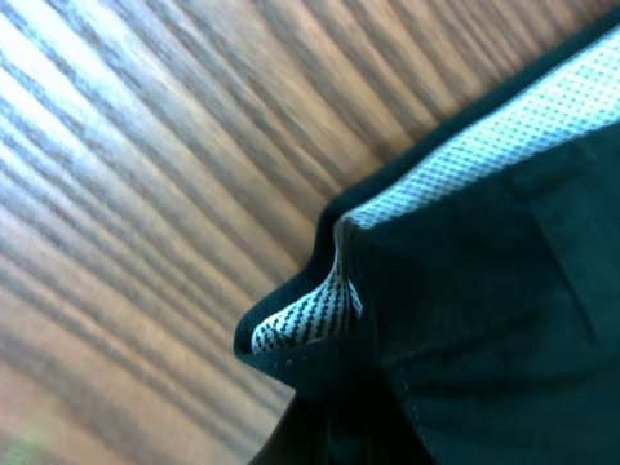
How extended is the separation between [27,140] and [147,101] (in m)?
0.025

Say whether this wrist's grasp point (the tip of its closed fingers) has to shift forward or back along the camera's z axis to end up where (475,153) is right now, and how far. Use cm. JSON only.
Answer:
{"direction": "back", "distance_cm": 1.9}

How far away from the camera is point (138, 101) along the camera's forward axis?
0.078 m

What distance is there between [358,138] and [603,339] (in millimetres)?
74

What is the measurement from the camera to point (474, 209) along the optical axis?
0.081 m

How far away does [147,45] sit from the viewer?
7.4 cm

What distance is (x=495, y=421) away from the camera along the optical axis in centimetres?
10.3

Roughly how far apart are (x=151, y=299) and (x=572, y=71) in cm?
9.7

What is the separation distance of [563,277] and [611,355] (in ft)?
0.090

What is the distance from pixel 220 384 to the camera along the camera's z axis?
11.3cm

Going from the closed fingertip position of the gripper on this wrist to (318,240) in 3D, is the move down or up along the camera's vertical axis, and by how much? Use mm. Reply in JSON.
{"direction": "up", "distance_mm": 32}

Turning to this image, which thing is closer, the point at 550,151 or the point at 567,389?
the point at 550,151

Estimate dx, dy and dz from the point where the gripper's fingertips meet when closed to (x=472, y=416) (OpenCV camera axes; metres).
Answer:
(0.033, 0.013, 0.008)

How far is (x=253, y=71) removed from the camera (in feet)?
0.245

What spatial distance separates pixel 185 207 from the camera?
0.088 meters

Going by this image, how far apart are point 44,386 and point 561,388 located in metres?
0.132

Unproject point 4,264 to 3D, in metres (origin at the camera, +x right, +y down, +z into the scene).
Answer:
(-0.066, 0.007, 0.096)

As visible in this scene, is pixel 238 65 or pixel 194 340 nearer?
pixel 238 65

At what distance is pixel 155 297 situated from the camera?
9.9cm

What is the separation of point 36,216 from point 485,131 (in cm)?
9.0

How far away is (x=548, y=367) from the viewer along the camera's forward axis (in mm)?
95

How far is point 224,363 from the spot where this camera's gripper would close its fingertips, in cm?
3.3

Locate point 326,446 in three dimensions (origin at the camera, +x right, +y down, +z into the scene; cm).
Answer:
(0.3, 3.3, 6.3)

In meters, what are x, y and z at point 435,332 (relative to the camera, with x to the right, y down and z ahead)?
(0.029, 0.023, 0.094)

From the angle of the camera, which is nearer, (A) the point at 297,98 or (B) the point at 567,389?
(A) the point at 297,98
